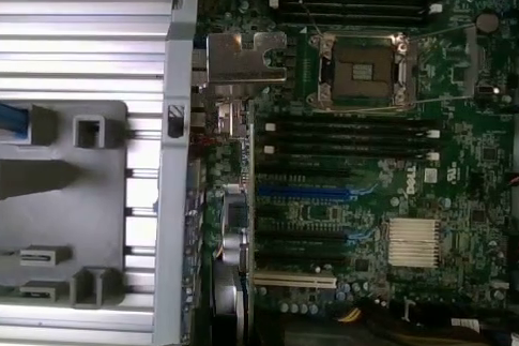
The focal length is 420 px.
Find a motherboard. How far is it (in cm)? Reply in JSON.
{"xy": [371, 143], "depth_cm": 39.5}
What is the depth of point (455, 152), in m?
0.39
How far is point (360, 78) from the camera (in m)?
0.40
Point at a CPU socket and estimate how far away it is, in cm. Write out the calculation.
Location: (364, 69)
Edges: (319, 71), (411, 71)
Size in the image = 411 - 319 = 92 px
Real size ~ 8.6 cm
Distance from the camera = focal length * real size / size in the image = 420 * 8.6 / 92 = 39.3 cm
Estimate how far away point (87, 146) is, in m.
0.40
